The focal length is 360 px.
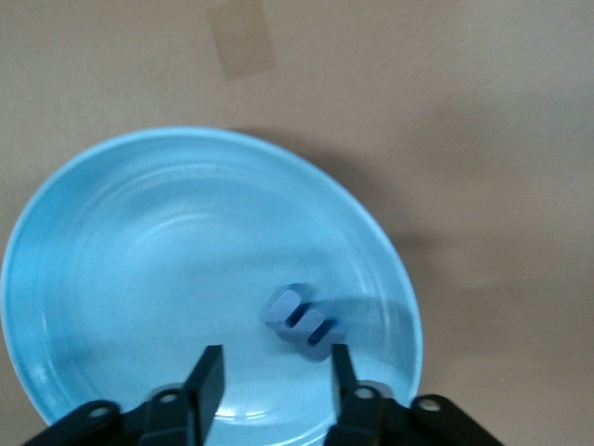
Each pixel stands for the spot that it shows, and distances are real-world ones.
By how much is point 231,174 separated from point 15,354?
0.459ft

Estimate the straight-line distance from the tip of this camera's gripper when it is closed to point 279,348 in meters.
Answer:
0.016

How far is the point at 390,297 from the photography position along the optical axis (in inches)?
6.15

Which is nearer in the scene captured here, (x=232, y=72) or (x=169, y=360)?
(x=232, y=72)

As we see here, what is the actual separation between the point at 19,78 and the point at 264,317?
160 mm

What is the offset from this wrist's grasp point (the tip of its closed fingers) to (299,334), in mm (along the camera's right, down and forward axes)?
(10, -11, 8)

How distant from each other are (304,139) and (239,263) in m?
0.065

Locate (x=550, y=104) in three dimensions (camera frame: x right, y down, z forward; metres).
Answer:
(0.101, -0.049, 0.143)

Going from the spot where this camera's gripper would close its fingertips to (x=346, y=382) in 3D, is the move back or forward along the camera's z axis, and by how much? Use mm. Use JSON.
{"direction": "back", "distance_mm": 39}

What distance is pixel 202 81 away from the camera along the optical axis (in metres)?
0.156

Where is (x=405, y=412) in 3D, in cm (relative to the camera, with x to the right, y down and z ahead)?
(3.3, 5.8, 11.3)

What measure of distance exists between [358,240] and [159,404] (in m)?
0.094

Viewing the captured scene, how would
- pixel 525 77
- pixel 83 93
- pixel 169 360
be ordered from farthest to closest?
pixel 169 360 → pixel 83 93 → pixel 525 77

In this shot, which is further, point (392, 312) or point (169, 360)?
point (169, 360)

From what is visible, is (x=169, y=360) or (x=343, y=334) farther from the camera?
(x=169, y=360)

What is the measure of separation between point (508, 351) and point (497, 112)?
0.112 meters

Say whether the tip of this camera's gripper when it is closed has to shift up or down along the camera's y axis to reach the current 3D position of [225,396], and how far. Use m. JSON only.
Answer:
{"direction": "down", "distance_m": 0.028}

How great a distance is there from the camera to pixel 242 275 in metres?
0.172

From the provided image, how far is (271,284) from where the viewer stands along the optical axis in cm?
17.2

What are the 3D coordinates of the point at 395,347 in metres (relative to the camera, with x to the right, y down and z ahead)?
(0.043, 0.055, 0.162)

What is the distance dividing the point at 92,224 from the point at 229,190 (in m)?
0.069

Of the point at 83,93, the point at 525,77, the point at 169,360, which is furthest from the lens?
the point at 169,360

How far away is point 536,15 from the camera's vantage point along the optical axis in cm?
13.6

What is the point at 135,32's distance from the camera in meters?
0.154

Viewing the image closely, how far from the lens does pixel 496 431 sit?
0.185 m

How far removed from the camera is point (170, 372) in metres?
0.191

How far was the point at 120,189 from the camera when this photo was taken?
0.534 ft
